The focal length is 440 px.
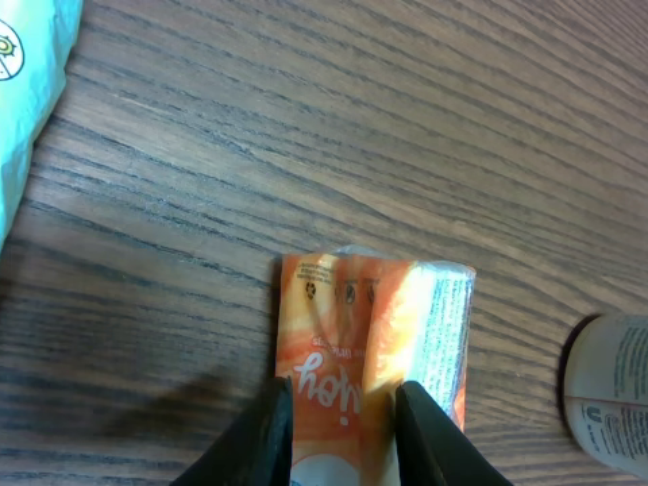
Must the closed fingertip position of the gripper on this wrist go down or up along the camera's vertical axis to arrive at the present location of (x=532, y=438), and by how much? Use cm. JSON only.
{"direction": "down", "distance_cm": 4.7}

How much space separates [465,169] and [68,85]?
13.3 centimetres

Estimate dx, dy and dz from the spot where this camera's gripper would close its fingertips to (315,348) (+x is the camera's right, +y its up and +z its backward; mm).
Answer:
(-7, 10, -8)

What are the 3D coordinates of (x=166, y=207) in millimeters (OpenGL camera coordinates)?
(-43, 10, -123)

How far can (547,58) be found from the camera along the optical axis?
0.636 feet

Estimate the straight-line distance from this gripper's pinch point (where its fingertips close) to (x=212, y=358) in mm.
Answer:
48

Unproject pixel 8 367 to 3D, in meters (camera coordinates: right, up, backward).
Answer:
(-0.074, -0.029, -0.107)

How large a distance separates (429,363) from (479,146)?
11.0cm

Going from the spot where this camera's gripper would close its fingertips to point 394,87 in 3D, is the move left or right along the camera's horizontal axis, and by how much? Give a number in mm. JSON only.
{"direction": "right", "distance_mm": 21}

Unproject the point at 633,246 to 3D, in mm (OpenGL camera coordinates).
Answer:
(160, -2, -215)

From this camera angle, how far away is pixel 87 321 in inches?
4.47

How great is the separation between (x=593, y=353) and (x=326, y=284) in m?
0.14

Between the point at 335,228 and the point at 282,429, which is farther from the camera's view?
the point at 335,228

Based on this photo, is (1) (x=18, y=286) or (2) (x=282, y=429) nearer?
(2) (x=282, y=429)

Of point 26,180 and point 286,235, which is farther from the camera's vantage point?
point 286,235

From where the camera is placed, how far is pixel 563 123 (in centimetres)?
19.6

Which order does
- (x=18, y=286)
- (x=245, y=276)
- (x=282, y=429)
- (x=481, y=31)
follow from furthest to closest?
1. (x=481, y=31)
2. (x=245, y=276)
3. (x=18, y=286)
4. (x=282, y=429)

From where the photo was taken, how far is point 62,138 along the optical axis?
0.372 ft

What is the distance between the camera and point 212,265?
0.418 ft

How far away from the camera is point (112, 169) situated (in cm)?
11.8

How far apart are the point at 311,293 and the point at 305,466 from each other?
0.126ft

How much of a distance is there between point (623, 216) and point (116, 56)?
230 mm

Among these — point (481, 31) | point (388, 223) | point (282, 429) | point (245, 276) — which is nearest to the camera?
point (282, 429)

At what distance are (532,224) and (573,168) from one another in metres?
0.04

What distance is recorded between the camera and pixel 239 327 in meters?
0.13

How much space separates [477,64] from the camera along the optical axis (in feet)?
0.57

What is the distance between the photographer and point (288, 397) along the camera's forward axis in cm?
9.0
